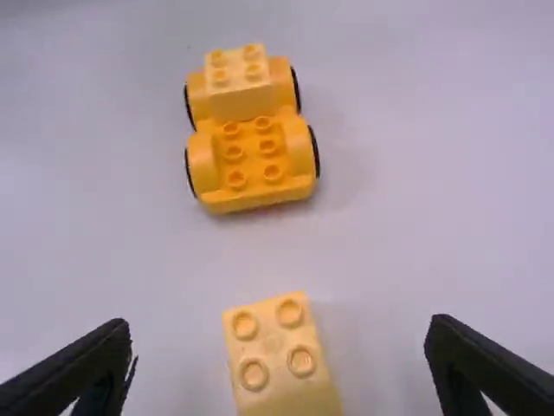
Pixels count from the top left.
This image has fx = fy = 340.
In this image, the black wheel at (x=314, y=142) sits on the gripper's right.
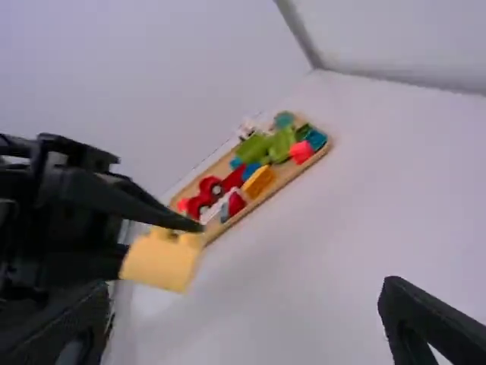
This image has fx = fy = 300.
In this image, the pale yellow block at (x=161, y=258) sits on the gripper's left.
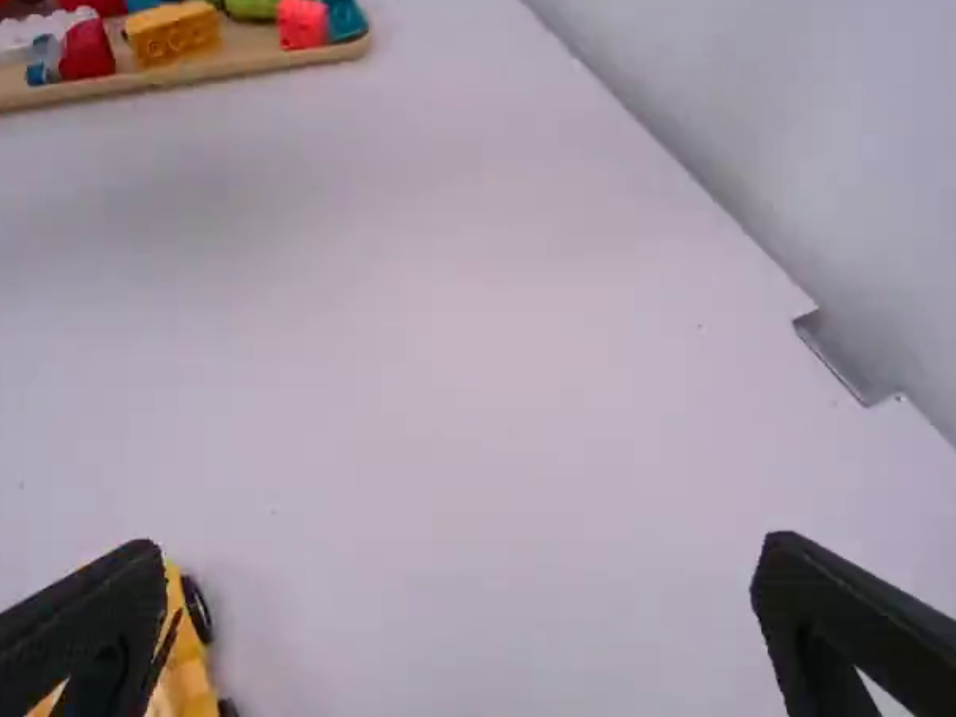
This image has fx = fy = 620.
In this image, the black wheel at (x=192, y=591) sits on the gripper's left.
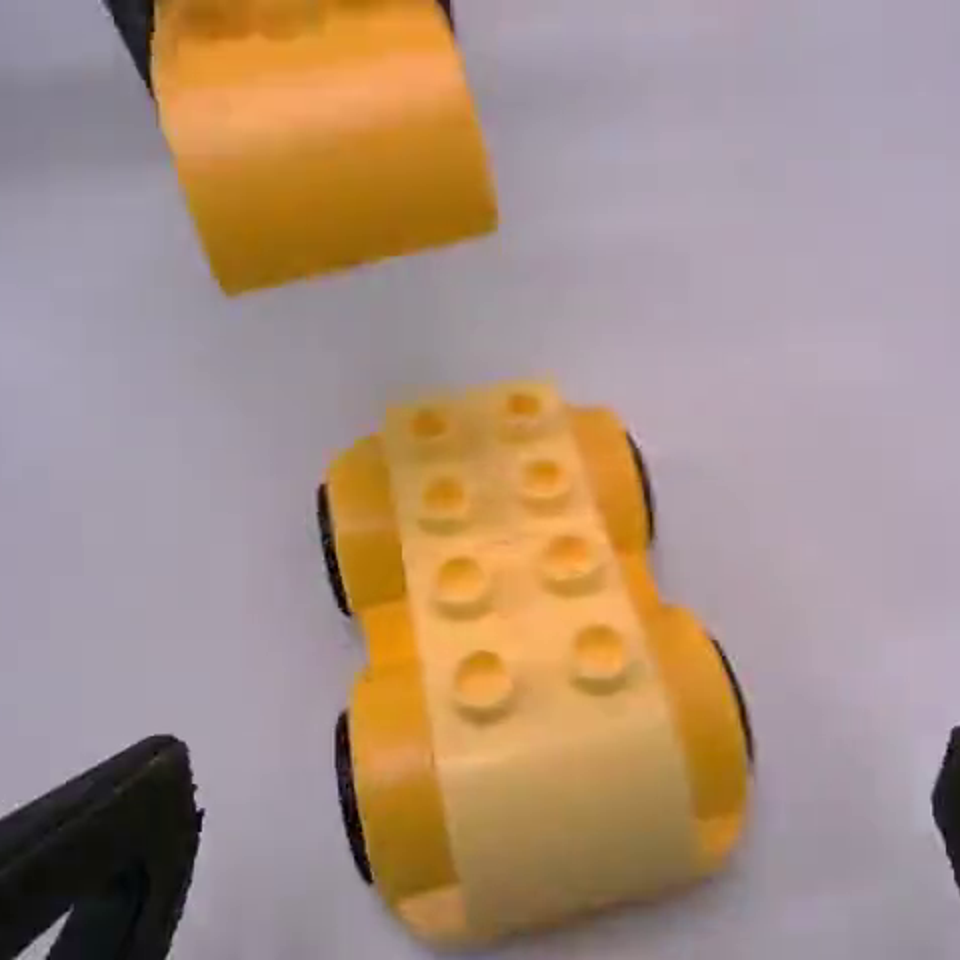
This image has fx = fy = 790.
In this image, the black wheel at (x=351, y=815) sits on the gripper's left.
